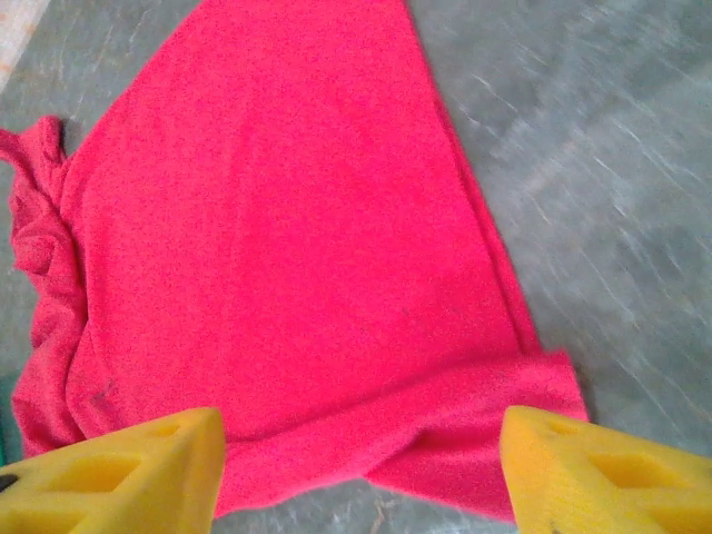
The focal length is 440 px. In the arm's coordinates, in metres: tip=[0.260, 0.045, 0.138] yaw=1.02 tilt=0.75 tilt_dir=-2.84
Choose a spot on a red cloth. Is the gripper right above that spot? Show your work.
Red cloth: pixel (265, 244)
Going straight down, the gripper lands at: (522, 344)
Error right in the image: about -0.159 m
Error up in the image: about 0.050 m
Image right, in the arm's axes = (cos(yaw), sin(yaw)) = (cos(1.02), sin(1.02)) = (0.523, 0.852)
Image up, in the arm's axes = (-sin(yaw), cos(yaw)) = (-0.852, 0.523)
Move = error right * image right + error up * image up = -0.159 * (0.523, 0.852) + 0.050 * (-0.852, 0.523) = (-0.126, -0.109) m
New position = tip + move = (0.260, 0.045) + (-0.126, -0.109) = (0.134, -0.064) m
Distance to move = sqrt((-0.126)^2 + (-0.109)^2) = 0.167 m
Lined up (within 0.02 m)? 0.167 >= 0.02, so no
